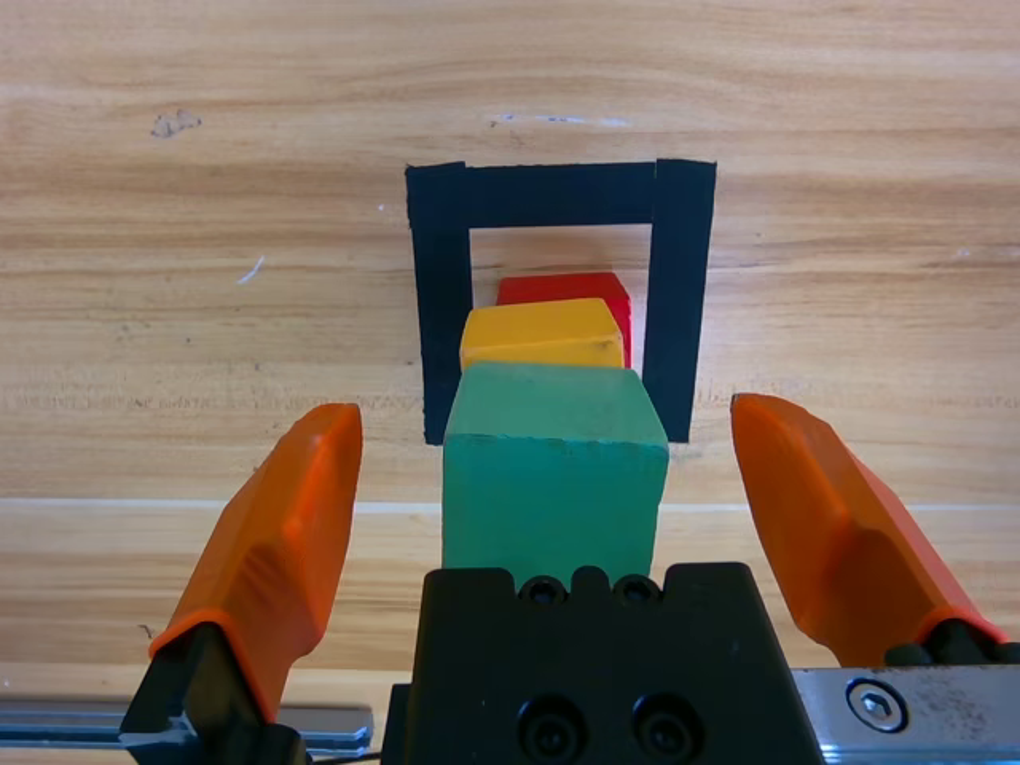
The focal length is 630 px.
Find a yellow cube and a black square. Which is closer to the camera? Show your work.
Yellow cube: pixel (542, 333), depth ≈ 15.5 cm
Black square: pixel (558, 195), depth ≈ 21.1 cm
Comparison: 15.5 < 21.1
Closer: yellow cube
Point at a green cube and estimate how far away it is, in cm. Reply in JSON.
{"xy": [553, 480], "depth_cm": 11.4}
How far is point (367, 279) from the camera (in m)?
0.224
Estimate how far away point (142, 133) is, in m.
0.209
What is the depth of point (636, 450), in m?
0.112
